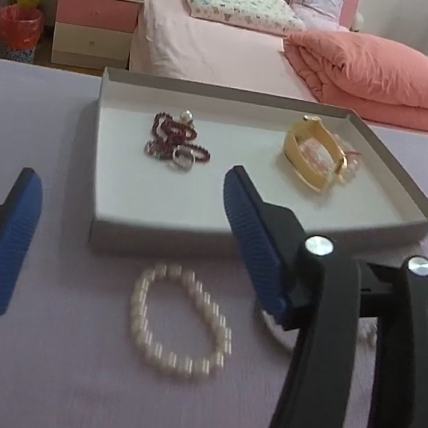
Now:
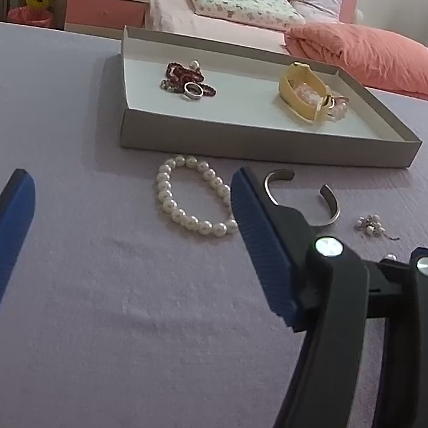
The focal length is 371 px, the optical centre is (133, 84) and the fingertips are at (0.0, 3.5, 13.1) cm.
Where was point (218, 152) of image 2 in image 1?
[209, 251]
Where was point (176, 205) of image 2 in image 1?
[152, 339]
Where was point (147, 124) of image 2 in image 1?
[121, 234]
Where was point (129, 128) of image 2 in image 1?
[99, 238]
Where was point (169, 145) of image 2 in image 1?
[149, 250]
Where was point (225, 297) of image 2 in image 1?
out of view
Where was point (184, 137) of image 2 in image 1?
[168, 243]
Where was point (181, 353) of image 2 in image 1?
out of view
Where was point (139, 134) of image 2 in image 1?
[112, 242]
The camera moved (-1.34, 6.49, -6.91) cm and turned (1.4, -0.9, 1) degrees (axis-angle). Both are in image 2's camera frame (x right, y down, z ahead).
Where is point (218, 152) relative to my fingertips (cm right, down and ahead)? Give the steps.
Same point in image 1: (209, 251)
Lens distortion: too large to triangulate
Estimated depth ≈ 29.3 cm
Right of the camera ≈ 6.9 cm
Down from the camera ≈ 5.5 cm
Offset = (right, down, depth) - fingertips = (6.9, 5.5, 29.3) - (0.0, 3.5, 13.1) = (6.9, 2.0, 16.2) cm
Would closing now pinch that exact spot? no
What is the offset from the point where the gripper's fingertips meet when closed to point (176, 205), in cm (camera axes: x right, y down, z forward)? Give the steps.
Same point in image 1: (152, 339)
Lens distortion: too large to triangulate
Estimated depth ≈ 24.1 cm
Right of the camera ≈ 2.9 cm
Down from the camera ≈ 8.2 cm
Offset = (right, down, depth) - fingertips = (2.9, 8.2, 24.1) - (0.0, 3.5, 13.1) = (2.9, 4.7, 11.0) cm
Would closing now pinch that exact spot? no
